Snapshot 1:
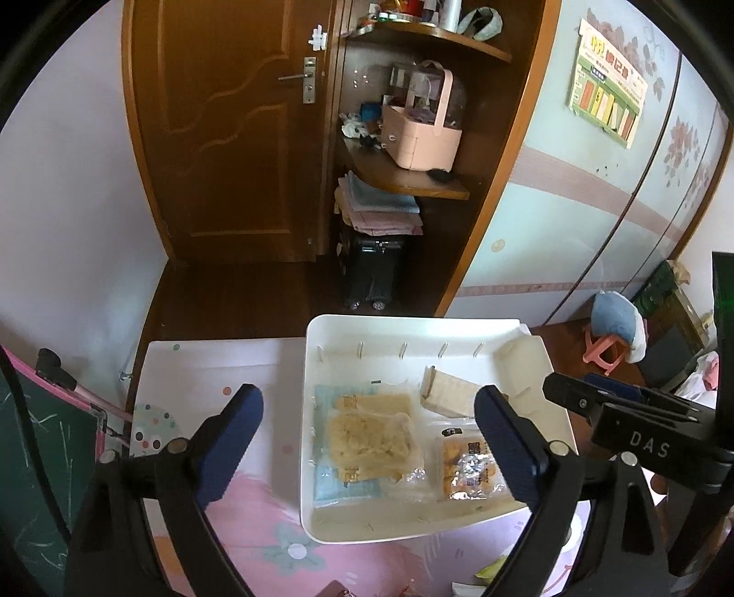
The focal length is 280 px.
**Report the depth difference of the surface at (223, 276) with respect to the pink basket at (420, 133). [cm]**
67.1 centimetres

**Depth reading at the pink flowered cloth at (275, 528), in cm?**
23.9 centimetres

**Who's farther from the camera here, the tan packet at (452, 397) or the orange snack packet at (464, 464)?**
the tan packet

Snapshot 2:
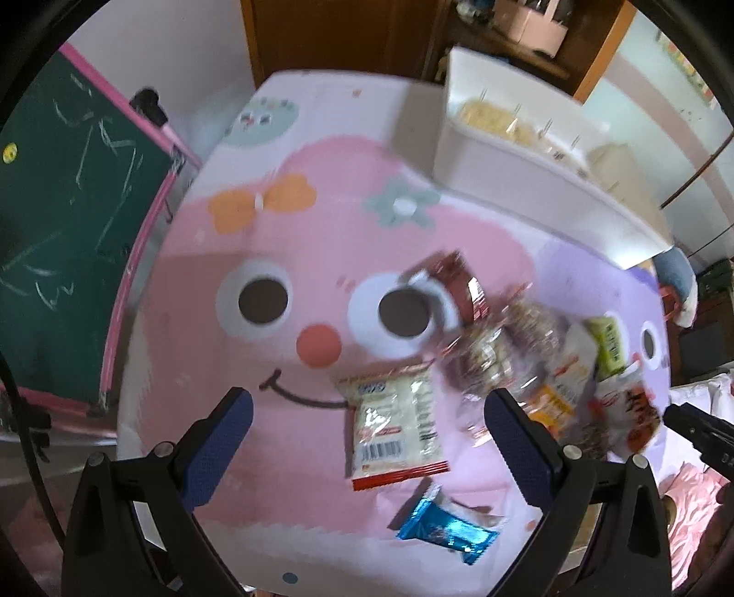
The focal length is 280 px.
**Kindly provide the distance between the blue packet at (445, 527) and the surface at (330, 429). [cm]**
11.3 centimetres

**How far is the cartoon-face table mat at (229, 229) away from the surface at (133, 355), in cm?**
15.0 centimetres

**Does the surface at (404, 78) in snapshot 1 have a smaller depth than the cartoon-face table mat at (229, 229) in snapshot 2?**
no

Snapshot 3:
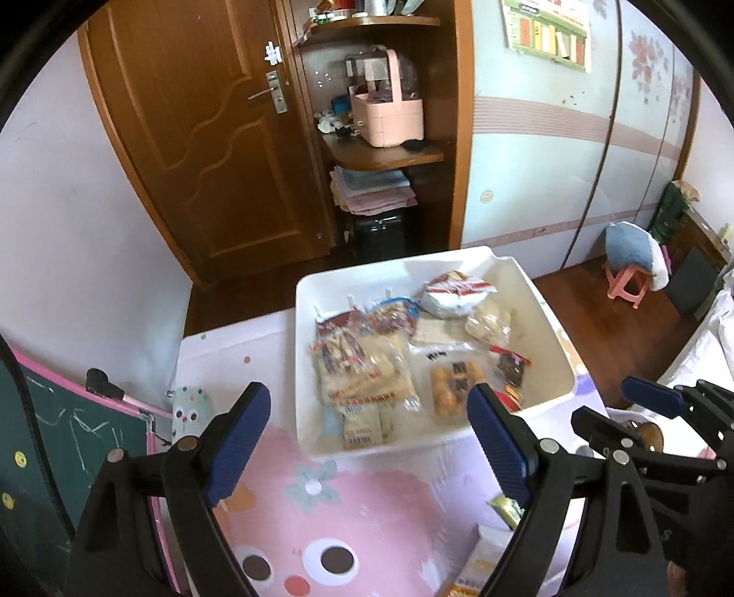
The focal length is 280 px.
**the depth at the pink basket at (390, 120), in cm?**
69.1 centimetres

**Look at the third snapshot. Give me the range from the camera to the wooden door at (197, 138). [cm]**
87.6 centimetres

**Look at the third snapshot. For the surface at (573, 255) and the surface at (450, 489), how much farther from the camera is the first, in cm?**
94.4 centimetres

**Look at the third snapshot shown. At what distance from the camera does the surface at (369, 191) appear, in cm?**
102.0 centimetres

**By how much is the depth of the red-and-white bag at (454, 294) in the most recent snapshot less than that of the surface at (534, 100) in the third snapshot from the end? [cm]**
5.4 centimetres

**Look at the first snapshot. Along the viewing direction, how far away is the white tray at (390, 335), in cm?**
36.0 centimetres

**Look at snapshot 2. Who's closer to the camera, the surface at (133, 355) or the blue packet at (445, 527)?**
the blue packet at (445, 527)

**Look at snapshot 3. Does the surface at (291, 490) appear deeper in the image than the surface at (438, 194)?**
no

